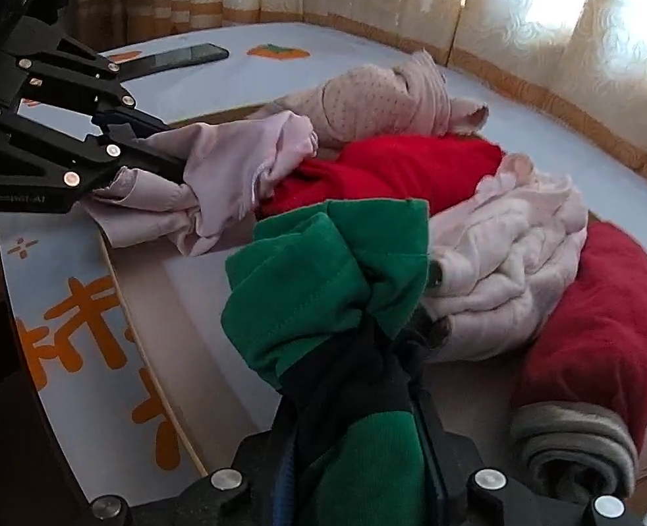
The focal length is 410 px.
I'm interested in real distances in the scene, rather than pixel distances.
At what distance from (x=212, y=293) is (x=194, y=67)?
351 millimetres

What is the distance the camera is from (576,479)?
107 millimetres

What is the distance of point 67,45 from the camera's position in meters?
0.171

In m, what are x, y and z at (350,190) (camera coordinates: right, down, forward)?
(0.012, -0.034, 0.183)

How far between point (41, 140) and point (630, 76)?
55.7cm

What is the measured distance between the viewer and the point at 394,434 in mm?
83

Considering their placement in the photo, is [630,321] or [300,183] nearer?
[630,321]

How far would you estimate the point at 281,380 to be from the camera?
10.1 cm

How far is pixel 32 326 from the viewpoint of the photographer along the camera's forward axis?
0.147 meters

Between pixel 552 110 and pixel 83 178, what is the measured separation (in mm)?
539

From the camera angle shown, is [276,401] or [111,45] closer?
[276,401]

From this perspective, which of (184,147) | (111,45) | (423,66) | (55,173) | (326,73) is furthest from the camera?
(111,45)

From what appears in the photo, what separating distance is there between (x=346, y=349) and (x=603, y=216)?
29.6cm

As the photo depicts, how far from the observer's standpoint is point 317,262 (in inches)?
3.97

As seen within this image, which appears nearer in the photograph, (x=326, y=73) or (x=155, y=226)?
(x=155, y=226)

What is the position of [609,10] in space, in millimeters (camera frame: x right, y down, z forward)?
(327, -313, 316)

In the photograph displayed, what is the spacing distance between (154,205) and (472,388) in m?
0.162

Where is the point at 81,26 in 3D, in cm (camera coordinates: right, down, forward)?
(-91.5, -90.1, 111.6)

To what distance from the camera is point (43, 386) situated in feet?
0.420

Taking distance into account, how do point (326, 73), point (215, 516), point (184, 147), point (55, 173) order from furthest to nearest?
1. point (326, 73)
2. point (184, 147)
3. point (55, 173)
4. point (215, 516)

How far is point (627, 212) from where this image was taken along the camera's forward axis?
29.5cm

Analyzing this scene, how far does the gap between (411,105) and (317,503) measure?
0.240 m

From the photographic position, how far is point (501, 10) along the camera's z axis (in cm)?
43.1
